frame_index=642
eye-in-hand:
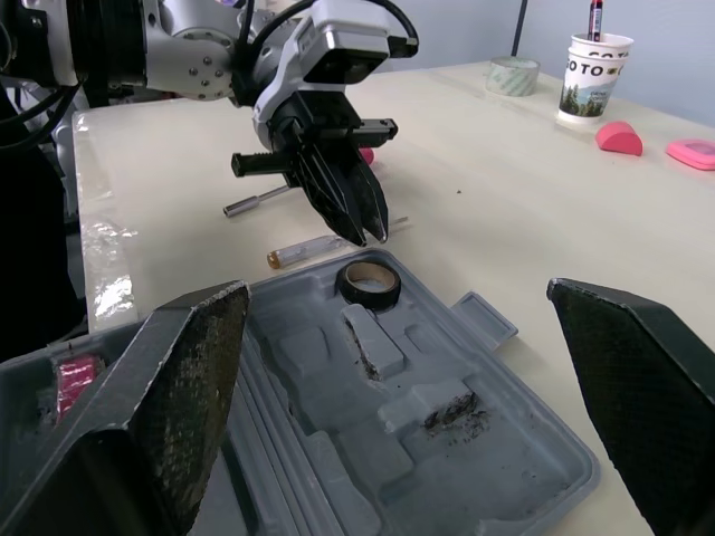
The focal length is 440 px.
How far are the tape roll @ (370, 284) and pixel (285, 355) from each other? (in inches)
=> About 3.0 inches
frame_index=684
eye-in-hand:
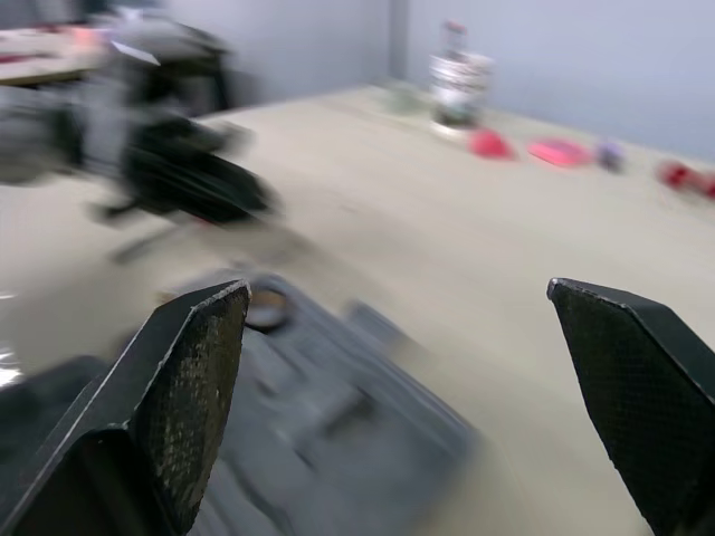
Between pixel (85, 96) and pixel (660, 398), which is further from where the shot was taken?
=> Pixel (85, 96)
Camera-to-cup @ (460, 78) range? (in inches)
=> About 22.9 inches
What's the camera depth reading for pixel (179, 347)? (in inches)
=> About 2.6 inches
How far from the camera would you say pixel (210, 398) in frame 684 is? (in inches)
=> About 3.0 inches
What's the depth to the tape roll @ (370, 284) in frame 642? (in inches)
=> About 11.4 inches
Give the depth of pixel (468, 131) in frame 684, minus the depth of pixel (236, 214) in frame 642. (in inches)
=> 9.2 inches
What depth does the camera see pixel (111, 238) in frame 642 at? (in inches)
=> About 14.3 inches
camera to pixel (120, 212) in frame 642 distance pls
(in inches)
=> About 15.6 inches
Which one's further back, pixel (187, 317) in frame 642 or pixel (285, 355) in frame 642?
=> Pixel (285, 355) in frame 642
